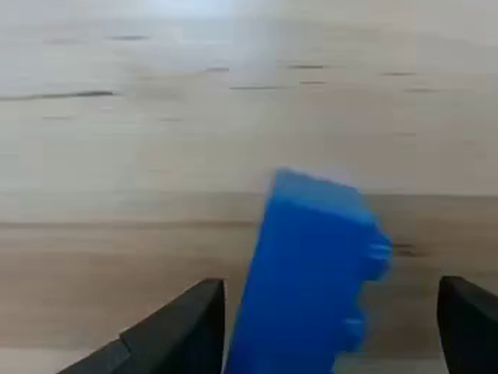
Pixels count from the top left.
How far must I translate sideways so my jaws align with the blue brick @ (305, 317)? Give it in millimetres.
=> left: 6
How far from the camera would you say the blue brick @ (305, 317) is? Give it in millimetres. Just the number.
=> 87
